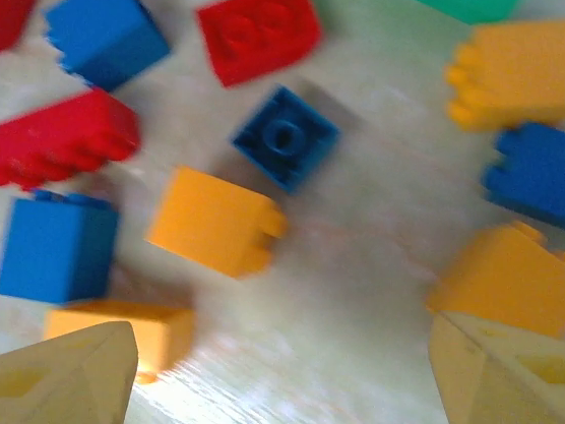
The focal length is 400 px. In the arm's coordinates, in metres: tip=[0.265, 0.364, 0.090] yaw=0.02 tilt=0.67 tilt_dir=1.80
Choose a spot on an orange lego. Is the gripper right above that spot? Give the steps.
Orange lego: pixel (221, 225)
Spot straight below the gripper: (310, 306)
Offset right in the image ≈ -0.028 m
Offset up in the image ≈ 0.032 m
Image right, in the arm's axes = (cos(yaw), sin(yaw)) = (cos(0.02), sin(0.02)) = (1.000, 0.020)
Image up, in the arm's axes = (-sin(yaw), cos(yaw)) = (-0.020, 1.000)
Move = offset right * image right + offset up * image up = -0.028 * (1.000, 0.020) + 0.032 * (-0.020, 1.000) = (-0.029, 0.031) m
New position = tip + move = (0.265, 0.364) + (-0.029, 0.031) = (0.236, 0.395) m
Length of the move = sqrt((-0.029)^2 + 0.031^2) = 0.042 m
Lined up (within 0.02 m)? 0.042 >= 0.02, so no
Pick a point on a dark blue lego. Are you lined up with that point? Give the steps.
Dark blue lego: pixel (107, 37)
Spot straight below the gripper: (310, 306)
Offset right in the image ≈ -0.078 m
Offset up in the image ≈ 0.114 m
Image right, in the arm's axes = (cos(yaw), sin(yaw)) = (cos(0.02), sin(0.02)) = (1.000, 0.020)
Image up, in the arm's axes = (-sin(yaw), cos(yaw)) = (-0.020, 1.000)
Move = offset right * image right + offset up * image up = -0.078 * (1.000, 0.020) + 0.114 * (-0.020, 1.000) = (-0.080, 0.112) m
New position = tip + move = (0.265, 0.364) + (-0.080, 0.112) = (0.185, 0.476) m
Length of the move = sqrt((-0.080)^2 + 0.112^2) = 0.138 m
Lined up (within 0.02 m)? 0.138 >= 0.02, so no
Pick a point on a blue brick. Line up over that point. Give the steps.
Blue brick: pixel (60, 238)
Spot straight below the gripper: (310, 306)
Offset right in the image ≈ -0.094 m
Offset up in the image ≈ 0.029 m
Image right, in the arm's axes = (cos(yaw), sin(yaw)) = (cos(0.02), sin(0.02)) = (1.000, 0.020)
Image up, in the arm's axes = (-sin(yaw), cos(yaw)) = (-0.020, 1.000)
Move = offset right * image right + offset up * image up = -0.094 * (1.000, 0.020) + 0.029 * (-0.020, 1.000) = (-0.095, 0.027) m
New position = tip + move = (0.265, 0.364) + (-0.095, 0.027) = (0.170, 0.391) m
Length of the move = sqrt((-0.095)^2 + 0.027^2) = 0.099 m
Lined up before the move (within 0.02 m)? 0.099 >= 0.02, so no
